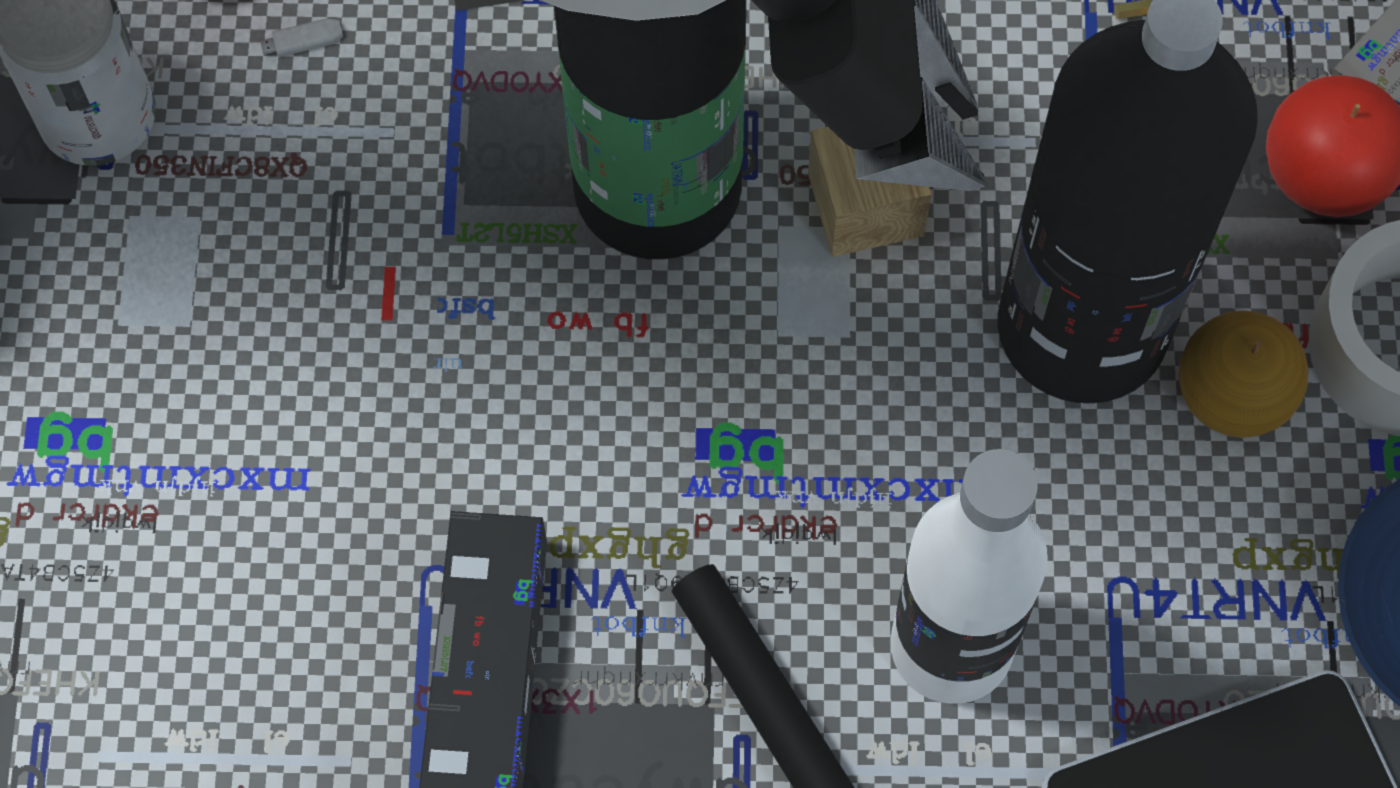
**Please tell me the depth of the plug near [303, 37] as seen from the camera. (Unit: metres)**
1.41 metres.

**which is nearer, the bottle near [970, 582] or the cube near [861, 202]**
Going with the bottle.

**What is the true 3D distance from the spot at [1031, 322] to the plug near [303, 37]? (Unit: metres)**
About 0.42 metres, straight-line.

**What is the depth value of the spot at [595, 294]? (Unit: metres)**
Estimated at 1.37 metres.

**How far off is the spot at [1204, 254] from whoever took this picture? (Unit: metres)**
The spot at [1204, 254] sits about 1.22 metres away.

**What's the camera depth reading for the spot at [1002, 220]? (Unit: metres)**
Roughly 1.38 metres.

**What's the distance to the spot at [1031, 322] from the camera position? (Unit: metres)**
Roughly 1.29 metres from the viewpoint.

